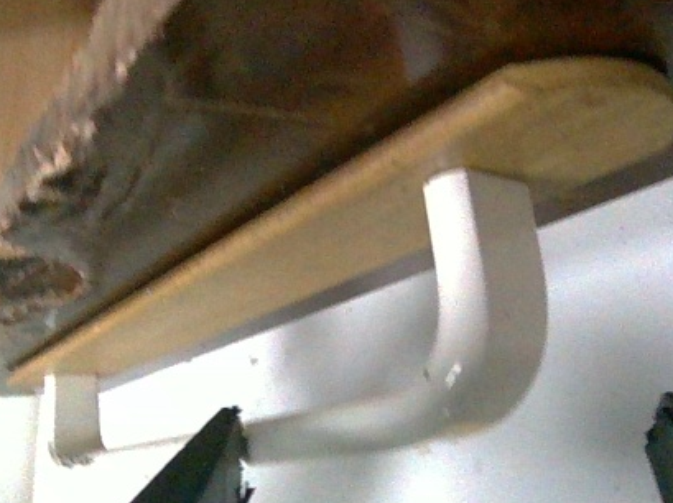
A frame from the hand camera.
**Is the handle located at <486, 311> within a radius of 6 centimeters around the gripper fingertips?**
yes

